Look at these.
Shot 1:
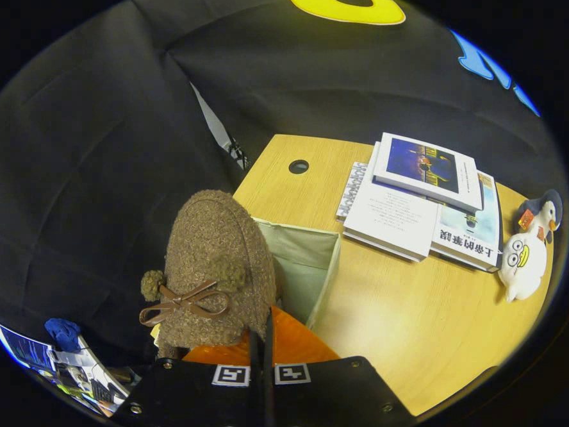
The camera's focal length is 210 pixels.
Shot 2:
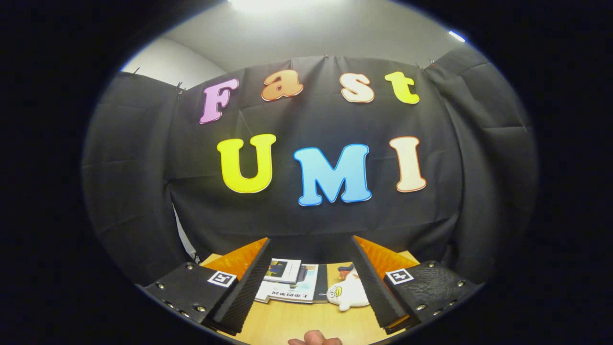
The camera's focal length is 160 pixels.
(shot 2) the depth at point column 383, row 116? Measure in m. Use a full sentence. From where the picture was taken, point column 383, row 116 is about 0.673 m away.
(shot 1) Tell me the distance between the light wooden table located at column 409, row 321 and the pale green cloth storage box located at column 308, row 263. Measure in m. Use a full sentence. Measured point to point, the light wooden table located at column 409, row 321 and the pale green cloth storage box located at column 308, row 263 are 0.248 m apart.
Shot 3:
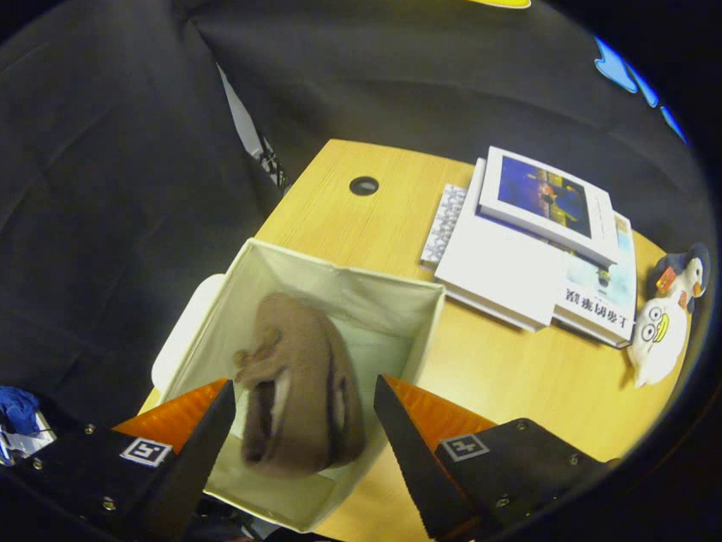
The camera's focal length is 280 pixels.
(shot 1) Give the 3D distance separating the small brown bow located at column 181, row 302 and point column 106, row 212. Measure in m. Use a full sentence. The distance of the small brown bow located at column 181, row 302 from point column 106, row 212 is about 0.761 m.
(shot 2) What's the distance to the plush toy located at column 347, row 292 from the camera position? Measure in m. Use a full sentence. The plush toy located at column 347, row 292 sits 0.379 m from the camera.
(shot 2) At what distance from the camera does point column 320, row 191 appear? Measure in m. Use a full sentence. The camera sees point column 320, row 191 at a depth of 0.745 m.
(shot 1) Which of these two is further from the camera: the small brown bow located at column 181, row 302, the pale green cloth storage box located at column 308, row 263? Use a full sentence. Looking at the small brown bow located at column 181, row 302 and the pale green cloth storage box located at column 308, row 263, the one further back is the pale green cloth storage box.
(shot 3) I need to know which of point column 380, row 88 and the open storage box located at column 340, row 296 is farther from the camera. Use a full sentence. Of point column 380, row 88 and the open storage box located at column 340, row 296, the more distant from the viewpoint is point column 380, row 88.
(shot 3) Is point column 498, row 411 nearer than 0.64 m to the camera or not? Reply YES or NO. YES
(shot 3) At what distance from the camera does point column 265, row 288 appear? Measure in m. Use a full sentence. Point column 265, row 288 has a depth from the camera of 0.301 m.
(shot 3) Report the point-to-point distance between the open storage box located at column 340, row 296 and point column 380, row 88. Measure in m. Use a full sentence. The segment joining the open storage box located at column 340, row 296 and point column 380, row 88 has a length of 0.521 m.
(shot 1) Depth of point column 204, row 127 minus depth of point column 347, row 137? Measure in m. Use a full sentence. The offset in depth of point column 204, row 127 relative to point column 347, row 137 is 0.201 m.
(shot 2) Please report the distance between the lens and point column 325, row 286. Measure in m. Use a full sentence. The estimated depth of point column 325, row 286 from the camera is 0.481 m.
